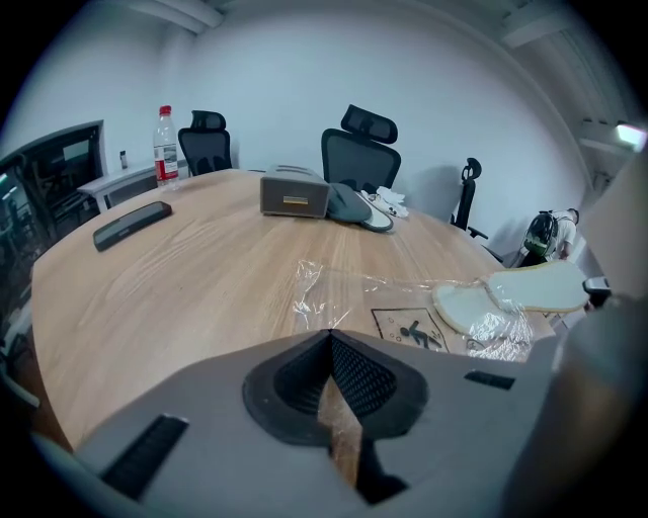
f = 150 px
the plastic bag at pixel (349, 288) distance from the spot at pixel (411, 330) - 8cm
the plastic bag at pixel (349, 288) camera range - 16cm
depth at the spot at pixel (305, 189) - 25cm
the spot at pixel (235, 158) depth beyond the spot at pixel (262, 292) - 113cm
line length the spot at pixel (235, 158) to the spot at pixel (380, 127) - 138cm
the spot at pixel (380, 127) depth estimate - 72cm
